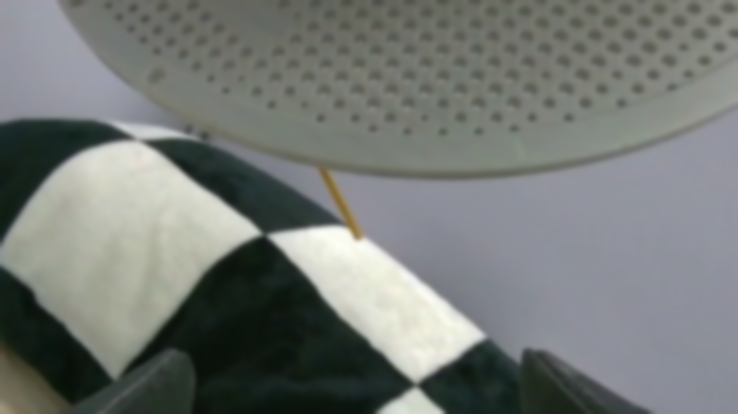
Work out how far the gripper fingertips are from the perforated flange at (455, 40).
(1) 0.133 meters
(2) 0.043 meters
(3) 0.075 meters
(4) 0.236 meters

(3) 0.075 meters

